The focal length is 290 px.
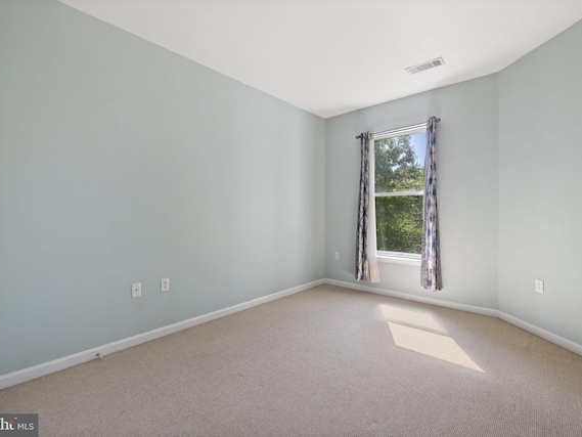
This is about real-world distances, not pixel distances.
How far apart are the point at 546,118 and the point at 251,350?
128 inches

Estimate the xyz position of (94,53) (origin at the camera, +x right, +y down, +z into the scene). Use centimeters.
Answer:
(-149, -125, 220)

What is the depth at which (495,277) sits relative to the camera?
3.06 meters

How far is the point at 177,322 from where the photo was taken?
2703 millimetres

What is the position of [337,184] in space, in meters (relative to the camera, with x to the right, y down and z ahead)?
(0.71, -0.52, 4.40)

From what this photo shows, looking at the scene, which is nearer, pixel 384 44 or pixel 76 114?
pixel 76 114

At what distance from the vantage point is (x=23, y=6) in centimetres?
190

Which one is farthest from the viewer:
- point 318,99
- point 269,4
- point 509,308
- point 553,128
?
point 318,99

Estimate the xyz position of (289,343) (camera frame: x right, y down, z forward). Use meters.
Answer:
(-0.01, 1.08, 2.46)

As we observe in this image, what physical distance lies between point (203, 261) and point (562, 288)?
3232 millimetres

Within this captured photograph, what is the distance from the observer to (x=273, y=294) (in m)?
3.69

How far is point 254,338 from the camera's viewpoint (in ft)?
8.41

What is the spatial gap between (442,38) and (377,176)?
1.88 meters

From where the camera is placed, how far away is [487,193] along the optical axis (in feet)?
10.1

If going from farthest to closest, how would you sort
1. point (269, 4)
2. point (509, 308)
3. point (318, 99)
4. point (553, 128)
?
point (318, 99)
point (509, 308)
point (553, 128)
point (269, 4)

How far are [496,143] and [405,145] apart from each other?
3.44 feet

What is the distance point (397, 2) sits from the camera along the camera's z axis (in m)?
2.03

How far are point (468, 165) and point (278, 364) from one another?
9.51 ft

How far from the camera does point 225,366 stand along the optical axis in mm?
2082

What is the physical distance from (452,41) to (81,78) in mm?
3022

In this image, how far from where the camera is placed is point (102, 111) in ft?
7.34

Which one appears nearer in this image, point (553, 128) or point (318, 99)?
point (553, 128)

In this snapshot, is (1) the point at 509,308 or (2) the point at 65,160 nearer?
(2) the point at 65,160
